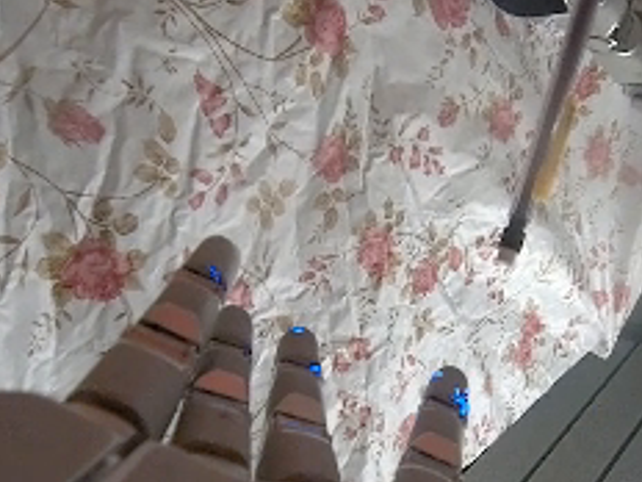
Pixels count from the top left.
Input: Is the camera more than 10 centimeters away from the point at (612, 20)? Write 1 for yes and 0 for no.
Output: 1
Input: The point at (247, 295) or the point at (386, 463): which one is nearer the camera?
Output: the point at (247, 295)
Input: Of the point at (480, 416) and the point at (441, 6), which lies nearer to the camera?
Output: the point at (441, 6)
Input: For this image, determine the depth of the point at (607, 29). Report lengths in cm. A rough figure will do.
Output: 25 centimeters
